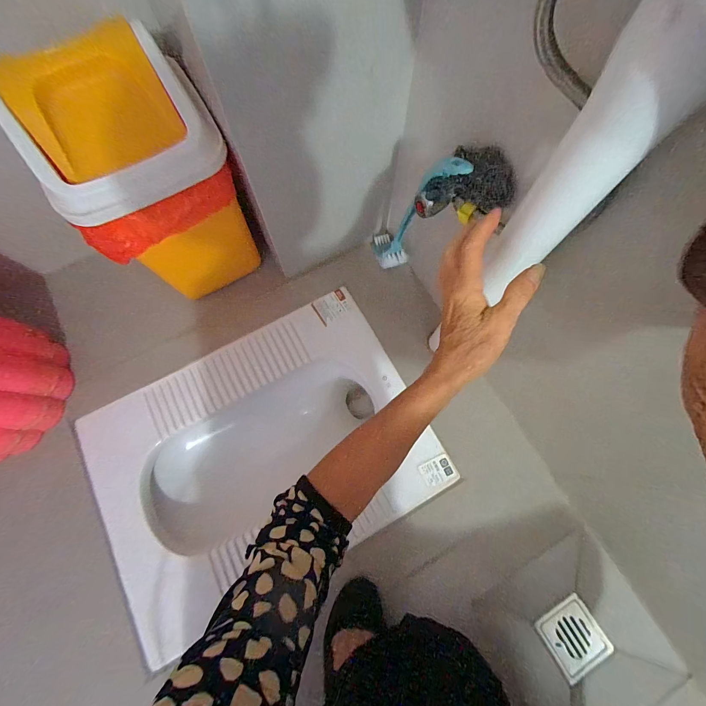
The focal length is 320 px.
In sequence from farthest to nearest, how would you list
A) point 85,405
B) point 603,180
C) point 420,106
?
1. point 85,405
2. point 420,106
3. point 603,180

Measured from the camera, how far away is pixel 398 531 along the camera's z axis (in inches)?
22.18

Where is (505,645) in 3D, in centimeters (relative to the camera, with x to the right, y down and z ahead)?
(25.2, 48.2, 52.1)

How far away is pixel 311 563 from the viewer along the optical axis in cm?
24.8

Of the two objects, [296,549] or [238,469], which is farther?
[238,469]

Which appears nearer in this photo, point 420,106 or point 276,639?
point 276,639

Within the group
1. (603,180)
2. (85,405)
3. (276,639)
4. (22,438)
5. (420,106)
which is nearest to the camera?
(276,639)

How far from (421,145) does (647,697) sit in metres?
0.93

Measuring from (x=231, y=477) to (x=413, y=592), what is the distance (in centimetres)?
39.8

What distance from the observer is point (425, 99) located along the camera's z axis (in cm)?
43.7

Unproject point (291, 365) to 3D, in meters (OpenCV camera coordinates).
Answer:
(-0.124, 0.026, 0.643)

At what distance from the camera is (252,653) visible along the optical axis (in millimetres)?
190

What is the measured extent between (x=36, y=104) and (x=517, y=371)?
76.7 cm

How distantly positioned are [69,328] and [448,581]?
2.670 feet

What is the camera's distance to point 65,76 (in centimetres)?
39.6

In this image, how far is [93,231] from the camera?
0.41 meters

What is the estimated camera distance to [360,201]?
0.60 meters

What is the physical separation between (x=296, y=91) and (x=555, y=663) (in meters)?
0.92

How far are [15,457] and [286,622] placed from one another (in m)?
0.70

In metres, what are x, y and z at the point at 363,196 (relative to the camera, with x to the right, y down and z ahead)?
(0.020, -0.290, 0.589)

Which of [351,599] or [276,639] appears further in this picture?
[351,599]

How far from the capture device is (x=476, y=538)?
563 millimetres

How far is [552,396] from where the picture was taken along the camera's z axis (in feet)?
1.91
